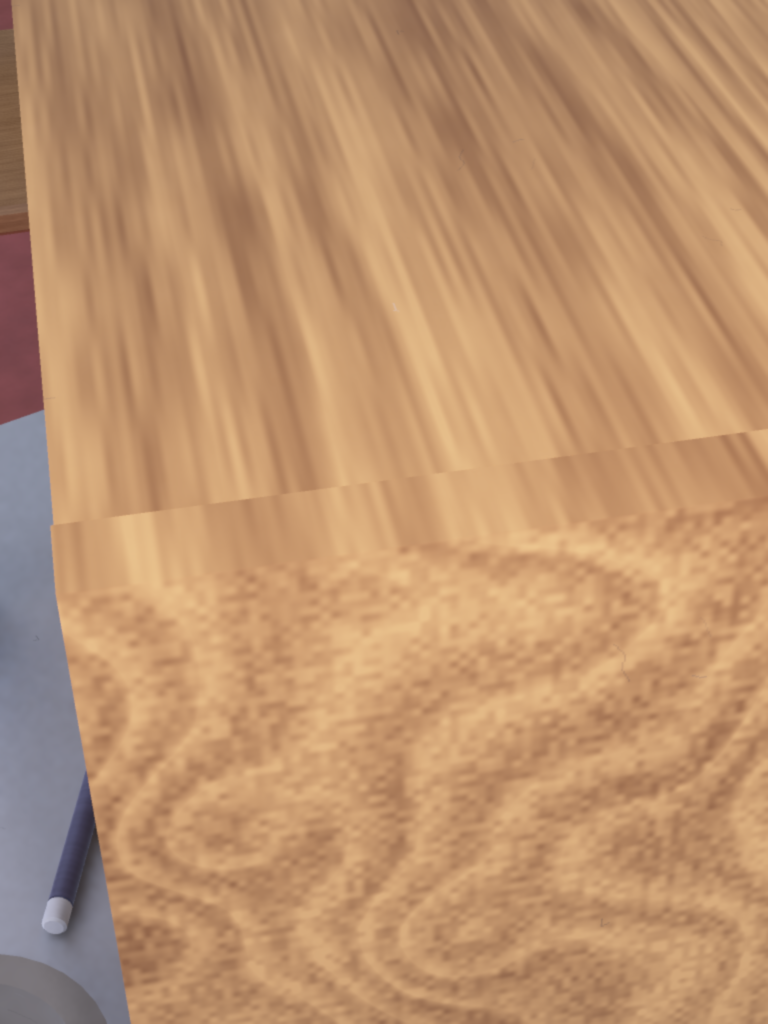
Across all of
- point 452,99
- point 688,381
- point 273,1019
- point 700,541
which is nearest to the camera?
point 700,541

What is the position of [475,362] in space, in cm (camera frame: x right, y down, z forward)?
(1.7, -2.7, 33.5)

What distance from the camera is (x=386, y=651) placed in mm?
306

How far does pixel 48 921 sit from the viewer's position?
67.4 centimetres

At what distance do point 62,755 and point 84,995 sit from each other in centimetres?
14.3

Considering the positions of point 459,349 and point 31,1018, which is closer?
point 459,349

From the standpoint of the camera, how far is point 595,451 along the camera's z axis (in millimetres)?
312

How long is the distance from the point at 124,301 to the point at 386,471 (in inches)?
2.95

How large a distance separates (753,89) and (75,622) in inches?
8.54

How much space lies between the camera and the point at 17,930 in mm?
681

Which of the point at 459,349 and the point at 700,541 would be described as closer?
the point at 700,541

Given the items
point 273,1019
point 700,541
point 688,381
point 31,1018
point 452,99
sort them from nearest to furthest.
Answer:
1. point 700,541
2. point 688,381
3. point 273,1019
4. point 452,99
5. point 31,1018

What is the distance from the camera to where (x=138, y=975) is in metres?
0.343

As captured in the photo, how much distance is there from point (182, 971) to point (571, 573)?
110 millimetres

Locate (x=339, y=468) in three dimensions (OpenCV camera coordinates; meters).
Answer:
(-0.007, -0.007, 0.310)

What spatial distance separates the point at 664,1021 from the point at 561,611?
120 mm

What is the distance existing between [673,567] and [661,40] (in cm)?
18.3

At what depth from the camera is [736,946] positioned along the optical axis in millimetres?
373

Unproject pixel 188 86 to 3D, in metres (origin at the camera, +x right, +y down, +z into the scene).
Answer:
(-0.045, -0.098, 0.429)

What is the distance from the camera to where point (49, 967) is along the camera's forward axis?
2.092 ft

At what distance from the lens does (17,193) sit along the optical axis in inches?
68.77

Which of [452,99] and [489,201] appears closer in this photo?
[489,201]

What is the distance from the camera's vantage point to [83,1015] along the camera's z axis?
0.622 meters
